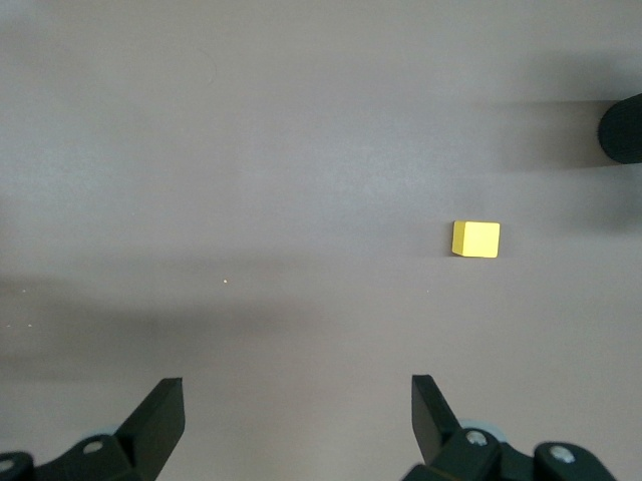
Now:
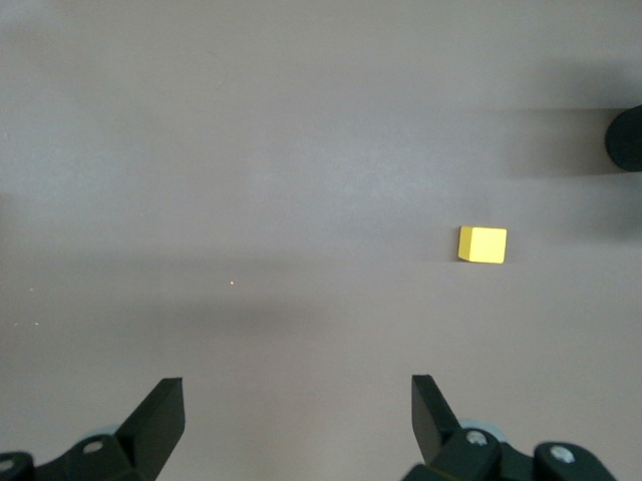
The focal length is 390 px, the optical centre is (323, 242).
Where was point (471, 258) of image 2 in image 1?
[465, 252]
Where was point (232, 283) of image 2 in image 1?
[225, 281]
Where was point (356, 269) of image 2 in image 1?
[350, 265]
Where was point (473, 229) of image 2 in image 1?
[467, 224]
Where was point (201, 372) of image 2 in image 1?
[196, 371]
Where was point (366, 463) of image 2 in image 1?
[363, 460]
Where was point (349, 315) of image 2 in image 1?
[344, 312]
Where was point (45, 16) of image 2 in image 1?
[31, 15]
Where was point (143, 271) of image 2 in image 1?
[136, 271]
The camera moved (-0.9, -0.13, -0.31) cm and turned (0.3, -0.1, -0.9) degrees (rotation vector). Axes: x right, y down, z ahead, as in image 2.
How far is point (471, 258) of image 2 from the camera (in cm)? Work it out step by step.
Match in image 1: (465, 252)
Lens distortion: small
Corrected for the turn = (465, 252) rotated by (-0.3, 0.1, 0.9) degrees = (466, 256)
Shift in x = 466 - 471 = -5 px, too small to triangulate
Depth ≈ 55.2 cm
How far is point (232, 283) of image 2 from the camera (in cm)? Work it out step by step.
Match in image 1: (225, 281)
Lens distortion: small
Corrected for the turn = (225, 281) rotated by (-0.3, 0.1, 0.9) degrees = (225, 282)
Shift in x = 225 - 232 = -7 px, too small to triangulate
Depth ≈ 59.9 cm
